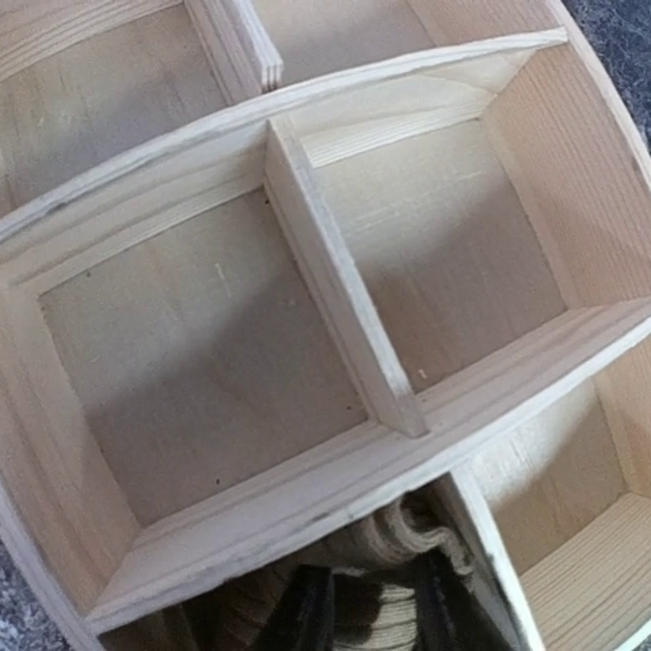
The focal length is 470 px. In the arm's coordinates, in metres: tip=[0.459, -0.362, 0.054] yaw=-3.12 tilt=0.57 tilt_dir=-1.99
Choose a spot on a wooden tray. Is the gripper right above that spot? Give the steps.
Wooden tray: at (398, 274)
Spot straight below the gripper: (375, 573)
Error right in the image ≈ 0.017 m
Error up in the image ≈ 0.073 m
Image right, in the arm's axes = (cos(yaw), sin(yaw)) = (cos(-3.12), sin(-3.12)) = (-1.000, -0.022)
Image up, in the arm's axes = (-sin(yaw), cos(yaw)) = (0.022, -1.000)
Move = error right * image right + error up * image up = 0.017 * (-1.000, -0.022) + 0.073 * (0.022, -1.000) = (-0.015, -0.073) m
Goal = tip + move = (0.459, -0.362) + (-0.015, -0.073) = (0.444, -0.435) m
Length of the move = sqrt((-0.015)^2 + (-0.073)^2) = 0.075 m
Lined up (within 0.02 m)? 0.075 >= 0.02, so no
